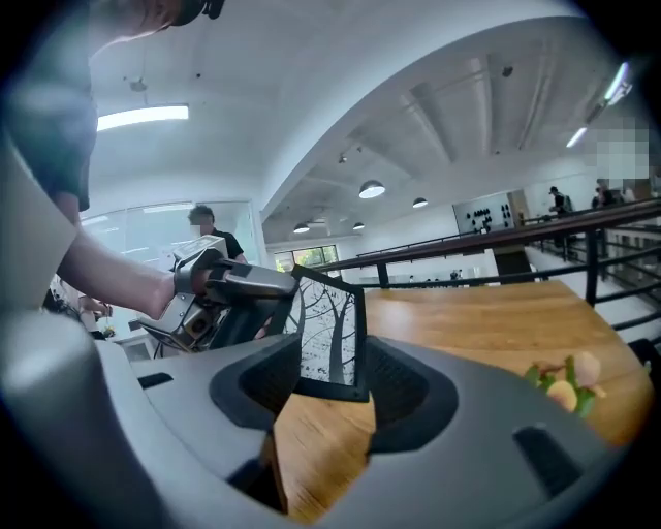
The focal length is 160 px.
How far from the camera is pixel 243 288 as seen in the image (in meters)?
0.153

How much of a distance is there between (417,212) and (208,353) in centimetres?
641.6

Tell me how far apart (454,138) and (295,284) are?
197.29 inches

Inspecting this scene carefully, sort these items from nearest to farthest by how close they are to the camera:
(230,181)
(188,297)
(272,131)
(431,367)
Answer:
(431,367)
(188,297)
(272,131)
(230,181)

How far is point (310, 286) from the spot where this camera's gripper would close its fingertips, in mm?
83

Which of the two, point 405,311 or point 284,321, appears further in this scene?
point 405,311

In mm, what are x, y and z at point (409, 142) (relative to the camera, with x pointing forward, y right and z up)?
(2952, 1829, 2826)

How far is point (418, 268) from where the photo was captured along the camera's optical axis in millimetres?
5199

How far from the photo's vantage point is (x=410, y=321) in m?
0.475

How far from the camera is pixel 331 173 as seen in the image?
379.1cm

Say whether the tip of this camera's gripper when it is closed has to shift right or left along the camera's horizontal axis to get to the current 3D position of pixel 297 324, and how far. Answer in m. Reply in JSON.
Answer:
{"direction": "left", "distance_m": 0.028}

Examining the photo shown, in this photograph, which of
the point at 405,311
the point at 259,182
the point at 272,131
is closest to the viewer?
the point at 405,311

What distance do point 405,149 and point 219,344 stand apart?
15.264 feet

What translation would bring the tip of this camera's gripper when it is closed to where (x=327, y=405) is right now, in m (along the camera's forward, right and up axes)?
(0.121, -0.001, -0.214)

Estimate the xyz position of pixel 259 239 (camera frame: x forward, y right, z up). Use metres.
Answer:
(2.463, -1.212, 0.369)

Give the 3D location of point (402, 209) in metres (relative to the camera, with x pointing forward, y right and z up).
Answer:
(5.497, 2.660, 1.978)

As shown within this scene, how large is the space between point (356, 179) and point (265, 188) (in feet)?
9.609

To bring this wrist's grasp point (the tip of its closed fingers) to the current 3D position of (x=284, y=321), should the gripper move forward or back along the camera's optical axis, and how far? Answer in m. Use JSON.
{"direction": "forward", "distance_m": 0.043}

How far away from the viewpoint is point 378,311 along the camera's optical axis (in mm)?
630

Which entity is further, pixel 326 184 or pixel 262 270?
pixel 326 184

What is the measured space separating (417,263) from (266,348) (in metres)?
6.037

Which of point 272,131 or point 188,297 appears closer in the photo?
point 188,297

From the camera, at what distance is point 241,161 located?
227.7cm

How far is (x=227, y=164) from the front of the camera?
6.964ft

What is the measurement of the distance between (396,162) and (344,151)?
5.377 feet

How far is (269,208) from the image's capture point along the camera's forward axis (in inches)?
97.63

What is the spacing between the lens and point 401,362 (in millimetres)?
66
